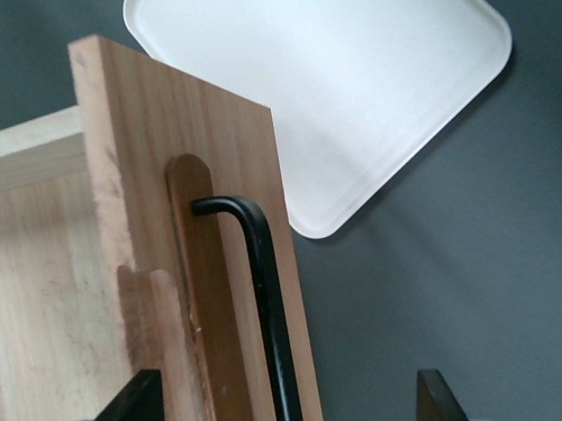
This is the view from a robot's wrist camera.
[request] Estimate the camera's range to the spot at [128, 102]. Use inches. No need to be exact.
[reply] 7 in
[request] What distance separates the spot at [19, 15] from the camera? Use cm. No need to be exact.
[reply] 64 cm
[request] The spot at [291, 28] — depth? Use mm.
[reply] 449 mm
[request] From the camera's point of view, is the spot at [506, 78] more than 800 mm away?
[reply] no
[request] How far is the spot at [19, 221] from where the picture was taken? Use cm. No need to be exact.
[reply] 33 cm
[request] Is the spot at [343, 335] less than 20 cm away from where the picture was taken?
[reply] no
